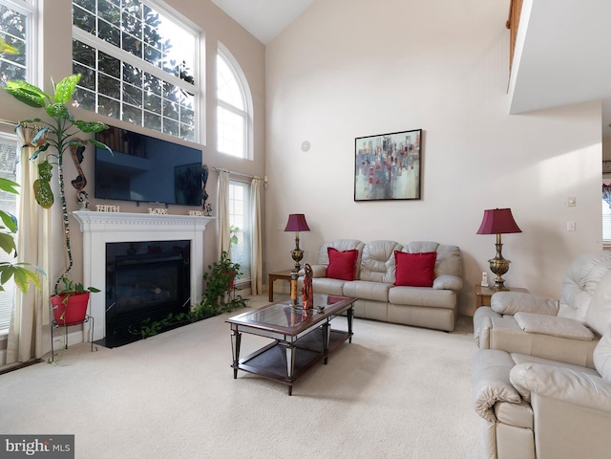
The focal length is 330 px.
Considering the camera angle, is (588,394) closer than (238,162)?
Yes

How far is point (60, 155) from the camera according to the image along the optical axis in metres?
2.93

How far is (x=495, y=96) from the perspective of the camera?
4164 mm

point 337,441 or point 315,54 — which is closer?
point 337,441

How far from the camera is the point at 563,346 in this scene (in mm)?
1893

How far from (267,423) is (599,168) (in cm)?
433

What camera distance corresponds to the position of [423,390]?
2.31 meters

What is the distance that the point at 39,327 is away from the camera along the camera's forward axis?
2834mm

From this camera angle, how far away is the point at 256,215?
548cm

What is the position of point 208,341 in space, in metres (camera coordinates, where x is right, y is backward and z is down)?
(-0.99, -3.31, 1.14)

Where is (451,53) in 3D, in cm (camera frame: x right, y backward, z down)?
(198, -441, -239)

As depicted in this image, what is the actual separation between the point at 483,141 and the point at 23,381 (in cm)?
529

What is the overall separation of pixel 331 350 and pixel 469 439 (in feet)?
4.00

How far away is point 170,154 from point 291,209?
2218 millimetres

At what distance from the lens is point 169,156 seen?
161 inches

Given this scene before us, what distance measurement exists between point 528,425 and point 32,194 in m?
3.79

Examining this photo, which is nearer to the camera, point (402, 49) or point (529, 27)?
point (529, 27)

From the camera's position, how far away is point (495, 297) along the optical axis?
2.61 meters

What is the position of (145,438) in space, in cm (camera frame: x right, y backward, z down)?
(-87, -177, 114)

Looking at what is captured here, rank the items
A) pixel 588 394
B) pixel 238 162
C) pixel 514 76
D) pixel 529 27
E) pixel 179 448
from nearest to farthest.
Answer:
pixel 588 394, pixel 179 448, pixel 529 27, pixel 514 76, pixel 238 162

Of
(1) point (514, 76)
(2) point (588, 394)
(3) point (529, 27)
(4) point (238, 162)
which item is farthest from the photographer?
(4) point (238, 162)

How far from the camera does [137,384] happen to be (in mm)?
2373

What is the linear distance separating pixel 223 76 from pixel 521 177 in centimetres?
455
